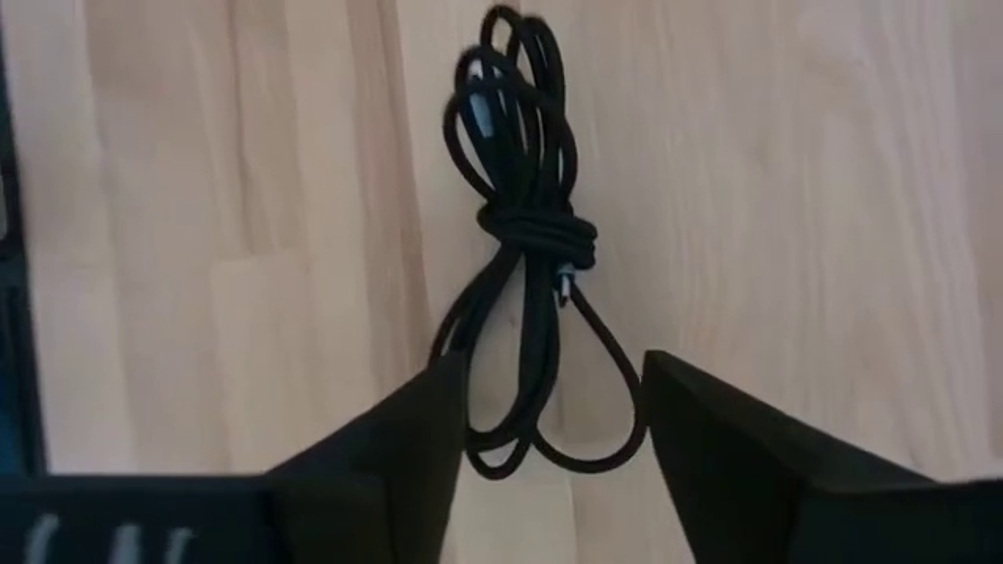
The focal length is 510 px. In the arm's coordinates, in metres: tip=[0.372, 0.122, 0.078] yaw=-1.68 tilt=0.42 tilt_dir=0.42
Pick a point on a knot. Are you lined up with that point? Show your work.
Knot: pixel (549, 232)
Going straight down, the gripper lands at: (579, 336)
Error right in the image ≈ -0.008 m
Error up in the image ≈ 0.034 m
Image right, in the arm's axes = (cos(yaw), sin(yaw)) = (cos(-1.68), sin(-1.68)) = (-0.109, -0.994)
Image up, in the arm's axes = (-sin(yaw), cos(yaw)) = (0.994, -0.109)
Move = error right · image right + error up · image up = -0.008 · (-0.109, -0.994) + 0.034 · (0.994, -0.109) = (0.035, 0.004) m
New position = tip + move = (0.372, 0.122) + (0.035, 0.004) = (0.407, 0.126) m
Distance to move = √(0.035² + 0.004²) = 0.035 m
Lined up (within 0.02 m)? 0.035 ≥ 0.02, so no
